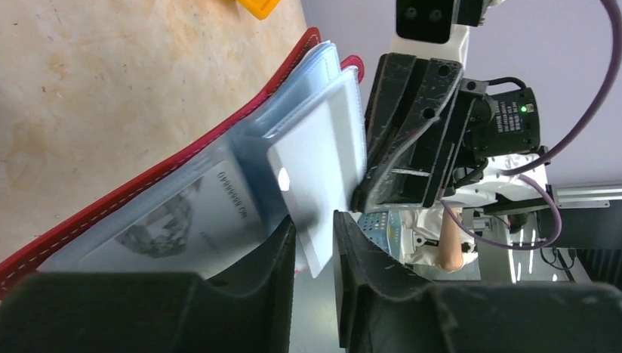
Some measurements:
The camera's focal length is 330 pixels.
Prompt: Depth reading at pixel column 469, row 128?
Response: approximately 0.281 metres

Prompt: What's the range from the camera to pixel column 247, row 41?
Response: approximately 0.414 metres

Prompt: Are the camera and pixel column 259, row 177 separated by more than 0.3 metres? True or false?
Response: false

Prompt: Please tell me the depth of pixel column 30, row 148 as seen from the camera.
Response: approximately 0.179 metres

